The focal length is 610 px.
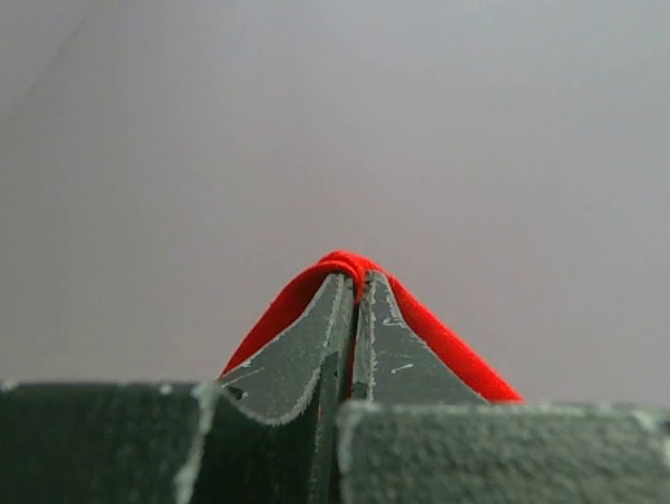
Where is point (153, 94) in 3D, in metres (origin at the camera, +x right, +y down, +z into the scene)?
(-0.203, -0.177, 0.686)

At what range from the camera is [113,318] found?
0.754m

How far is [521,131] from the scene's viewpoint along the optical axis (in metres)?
0.698

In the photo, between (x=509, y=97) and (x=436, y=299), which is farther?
(x=436, y=299)

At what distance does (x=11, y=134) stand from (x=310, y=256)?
0.362 m

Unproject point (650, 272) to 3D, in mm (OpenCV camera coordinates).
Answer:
(405, 26, 742)

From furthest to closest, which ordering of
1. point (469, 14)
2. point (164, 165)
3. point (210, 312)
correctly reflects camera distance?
point (210, 312)
point (164, 165)
point (469, 14)

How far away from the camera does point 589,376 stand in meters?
0.781

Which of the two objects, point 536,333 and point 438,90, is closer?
point 438,90

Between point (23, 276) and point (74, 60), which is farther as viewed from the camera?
point (23, 276)

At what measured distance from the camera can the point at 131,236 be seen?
0.728 meters

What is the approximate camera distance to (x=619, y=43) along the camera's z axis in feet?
2.192

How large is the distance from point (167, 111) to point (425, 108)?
29.6cm

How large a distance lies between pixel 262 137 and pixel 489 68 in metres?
0.275

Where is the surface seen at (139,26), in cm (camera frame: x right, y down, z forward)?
(-21.4, -24.8, 66.5)

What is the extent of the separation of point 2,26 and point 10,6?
21 mm

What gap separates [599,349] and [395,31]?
18.92 inches

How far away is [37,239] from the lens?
72.6cm

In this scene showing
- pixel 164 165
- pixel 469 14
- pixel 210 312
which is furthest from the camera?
pixel 210 312

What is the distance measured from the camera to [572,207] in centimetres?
72.1

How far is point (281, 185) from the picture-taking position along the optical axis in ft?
2.349

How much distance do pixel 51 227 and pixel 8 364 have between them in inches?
7.12

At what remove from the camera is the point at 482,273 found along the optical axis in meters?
0.743
